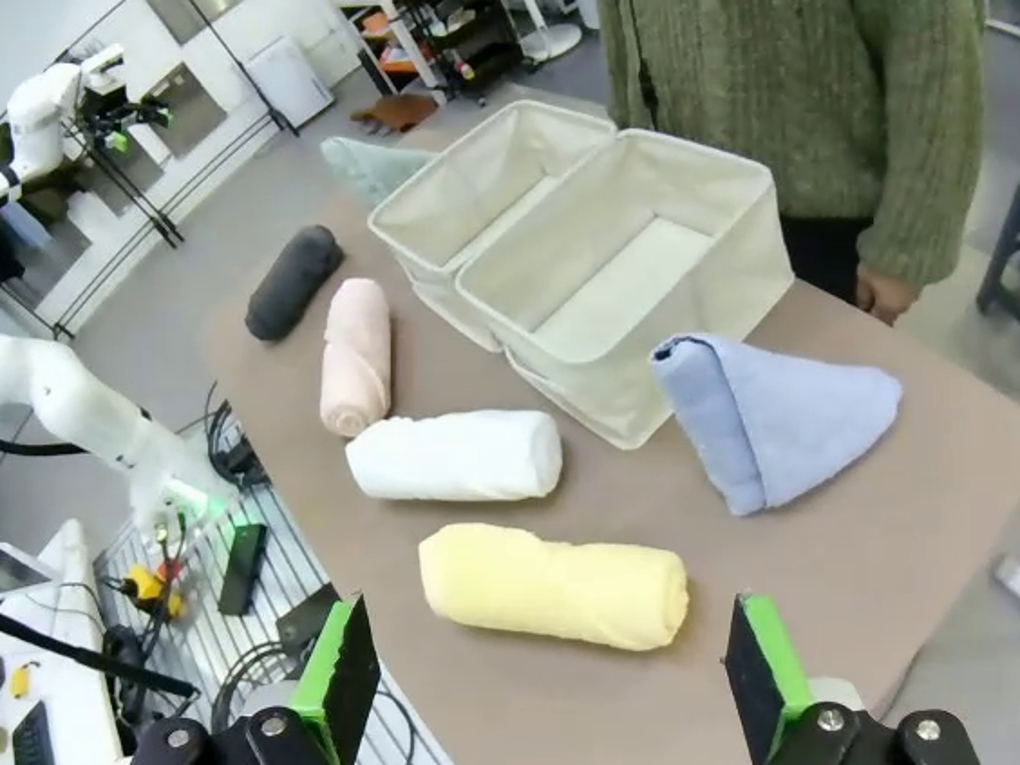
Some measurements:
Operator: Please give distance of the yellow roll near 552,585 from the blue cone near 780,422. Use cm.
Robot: Around 22.1 cm.
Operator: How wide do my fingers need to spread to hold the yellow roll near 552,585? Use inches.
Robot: Just about 3.1 in.
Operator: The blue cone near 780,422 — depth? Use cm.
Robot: It's roughly 48.4 cm from the lens.
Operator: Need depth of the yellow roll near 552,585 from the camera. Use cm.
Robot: Approximately 51.7 cm.
